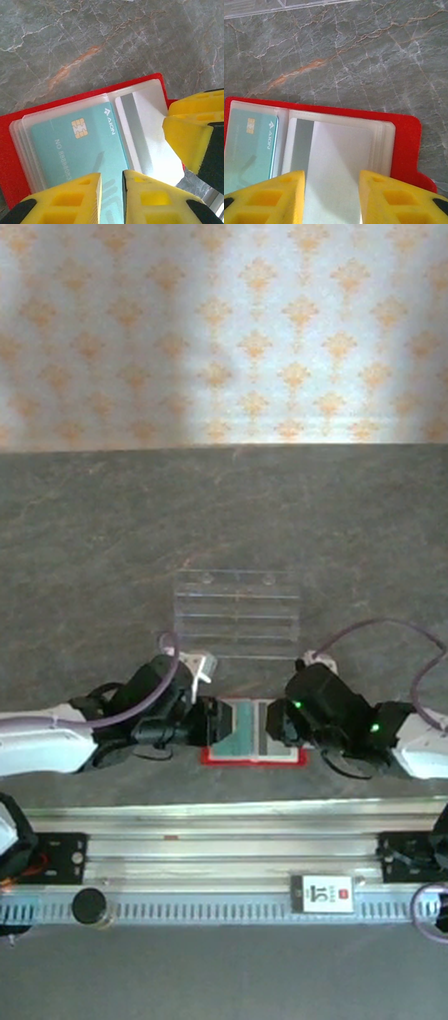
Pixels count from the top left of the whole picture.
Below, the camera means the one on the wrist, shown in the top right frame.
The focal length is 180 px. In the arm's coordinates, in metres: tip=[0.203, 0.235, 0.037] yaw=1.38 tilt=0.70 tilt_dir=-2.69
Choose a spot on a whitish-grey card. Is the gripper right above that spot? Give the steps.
Whitish-grey card: pixel (339, 154)
Where the gripper would land: (339, 175)
Offset right in the picture ≈ -0.001 m
Offset up in the picture ≈ 0.012 m
Picture right, in the arm's axes = (cos(yaw), sin(yaw)) = (cos(1.38), sin(1.38)) = (0.190, 0.982)
Picture up, in the arm's axes = (-sin(yaw), cos(yaw)) = (-0.982, 0.190)
Move = offset right · picture right + offset up · picture up = -0.001 · (0.190, 0.982) + 0.012 · (-0.982, 0.190) = (-0.012, 0.001) m
New position = tip + move = (0.203, 0.235) + (-0.012, 0.001) = (0.191, 0.236) m
Distance to move = √((-0.012)² + 0.001²) = 0.012 m
Lined up (within 0.02 m)? 0.012 < 0.02, so yes
